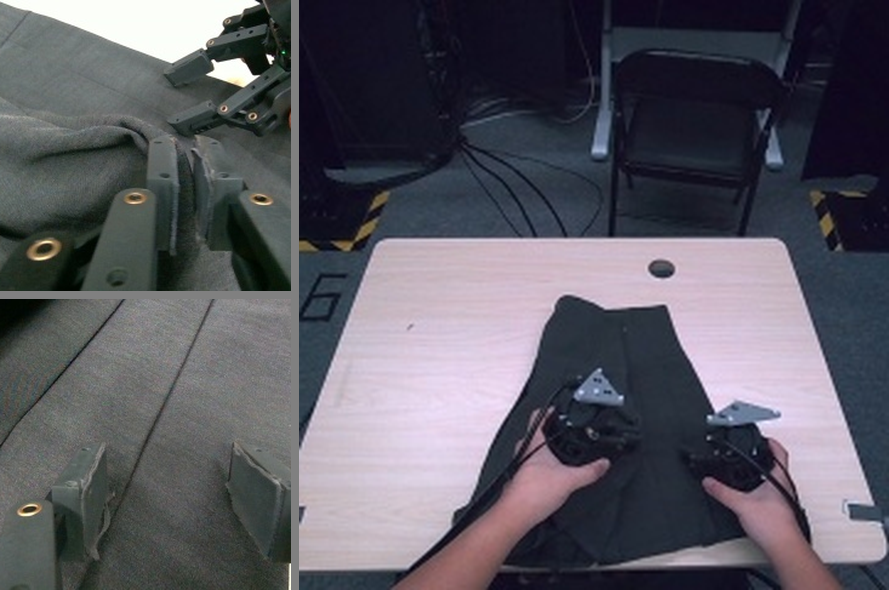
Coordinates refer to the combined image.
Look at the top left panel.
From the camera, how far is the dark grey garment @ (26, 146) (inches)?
approx. 6.8 inches
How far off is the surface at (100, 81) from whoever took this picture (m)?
approx. 0.233 meters
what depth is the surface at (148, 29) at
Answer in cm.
approx. 27.6 centimeters
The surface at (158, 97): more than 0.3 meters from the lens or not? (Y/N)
N
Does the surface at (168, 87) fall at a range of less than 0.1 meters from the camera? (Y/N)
N
